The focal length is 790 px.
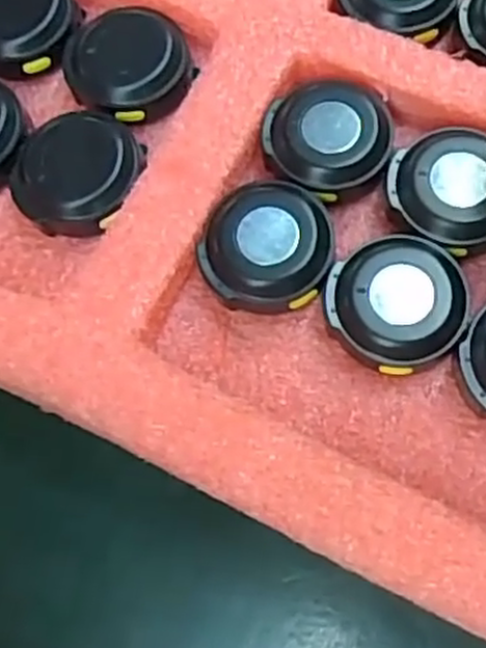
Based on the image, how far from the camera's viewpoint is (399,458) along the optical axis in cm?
16.9

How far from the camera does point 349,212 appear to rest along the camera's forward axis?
188 mm

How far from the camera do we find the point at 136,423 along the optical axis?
6.30 inches

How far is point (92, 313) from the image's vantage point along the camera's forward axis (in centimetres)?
17.0

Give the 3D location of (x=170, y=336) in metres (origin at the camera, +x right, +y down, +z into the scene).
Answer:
(-0.016, 0.003, 0.182)

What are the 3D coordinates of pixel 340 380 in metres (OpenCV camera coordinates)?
(0.022, 0.013, 0.176)

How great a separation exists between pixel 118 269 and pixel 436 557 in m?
0.088

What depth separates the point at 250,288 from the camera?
0.174 meters

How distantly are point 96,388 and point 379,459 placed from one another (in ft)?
0.201

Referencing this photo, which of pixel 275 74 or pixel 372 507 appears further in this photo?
pixel 275 74

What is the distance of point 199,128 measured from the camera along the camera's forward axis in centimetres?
18.5

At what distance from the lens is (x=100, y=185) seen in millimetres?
182

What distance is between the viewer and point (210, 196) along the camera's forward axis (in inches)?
7.06

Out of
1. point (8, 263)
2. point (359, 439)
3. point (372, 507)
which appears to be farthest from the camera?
point (8, 263)

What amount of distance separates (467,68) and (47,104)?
0.351ft

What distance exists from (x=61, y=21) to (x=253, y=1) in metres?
0.050

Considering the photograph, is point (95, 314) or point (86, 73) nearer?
point (95, 314)

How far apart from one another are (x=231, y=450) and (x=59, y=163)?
7.9cm

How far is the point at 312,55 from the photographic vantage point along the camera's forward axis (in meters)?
0.188

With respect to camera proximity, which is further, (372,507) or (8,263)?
(8,263)

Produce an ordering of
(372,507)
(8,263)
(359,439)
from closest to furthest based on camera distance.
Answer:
1. (372,507)
2. (359,439)
3. (8,263)

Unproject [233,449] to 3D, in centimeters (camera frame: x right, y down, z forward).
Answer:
(-0.2, 2.4, 15.6)

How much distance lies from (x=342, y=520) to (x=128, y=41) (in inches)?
4.94
